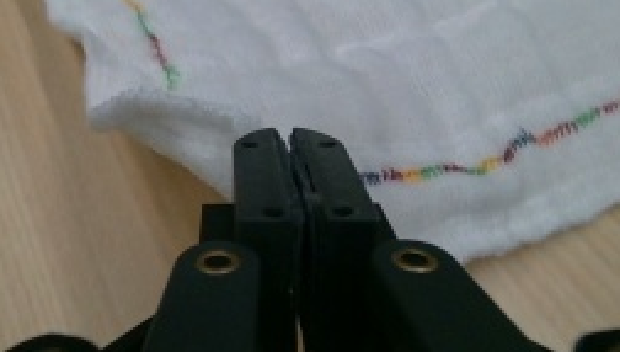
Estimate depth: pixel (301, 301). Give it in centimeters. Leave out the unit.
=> 8.3
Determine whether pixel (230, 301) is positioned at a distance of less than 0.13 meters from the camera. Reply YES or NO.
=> YES
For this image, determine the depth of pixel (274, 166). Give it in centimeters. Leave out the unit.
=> 9.4
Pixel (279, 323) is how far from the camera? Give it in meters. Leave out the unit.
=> 0.079
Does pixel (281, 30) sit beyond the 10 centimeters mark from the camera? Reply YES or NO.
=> YES
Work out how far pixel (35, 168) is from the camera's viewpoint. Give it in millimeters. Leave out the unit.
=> 165
